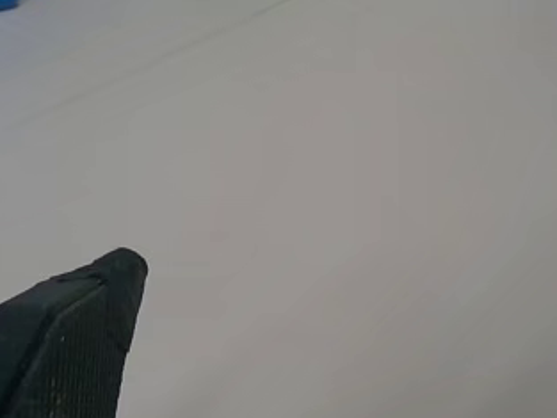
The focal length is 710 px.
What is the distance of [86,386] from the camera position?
0.267 feet

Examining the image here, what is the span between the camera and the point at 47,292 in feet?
0.272

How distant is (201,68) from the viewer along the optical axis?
30.1cm

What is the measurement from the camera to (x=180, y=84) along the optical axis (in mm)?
295

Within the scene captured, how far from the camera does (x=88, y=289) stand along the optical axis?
0.284 ft

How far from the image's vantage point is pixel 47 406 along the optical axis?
71mm

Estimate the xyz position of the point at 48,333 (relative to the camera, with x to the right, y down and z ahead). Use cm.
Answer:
(-2.3, 1.3, 7.3)

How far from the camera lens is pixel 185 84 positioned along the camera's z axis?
295 mm

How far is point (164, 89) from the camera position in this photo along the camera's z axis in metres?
0.293

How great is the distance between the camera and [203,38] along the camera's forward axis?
1.034ft
